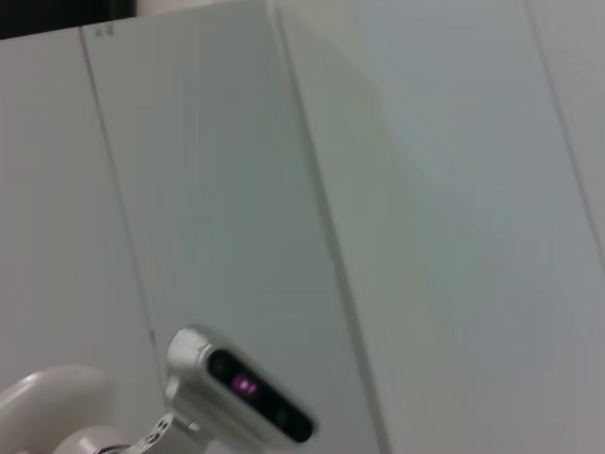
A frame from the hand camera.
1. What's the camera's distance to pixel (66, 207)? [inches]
The range from the camera to pixel (66, 207) is 56.4 in.
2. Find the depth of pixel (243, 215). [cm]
Seen from the camera, pixel (243, 215) lies at a depth of 144.8 cm.
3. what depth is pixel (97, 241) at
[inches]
In this image, the depth of pixel (97, 241) is roughly 56.2 in.
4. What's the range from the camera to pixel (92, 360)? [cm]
The range from the camera to pixel (92, 360) is 139.8 cm.
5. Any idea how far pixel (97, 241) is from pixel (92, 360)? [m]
A straight line from pixel (97, 241) to pixel (92, 360) would be 0.219 m long.
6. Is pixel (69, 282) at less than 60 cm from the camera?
Nope.
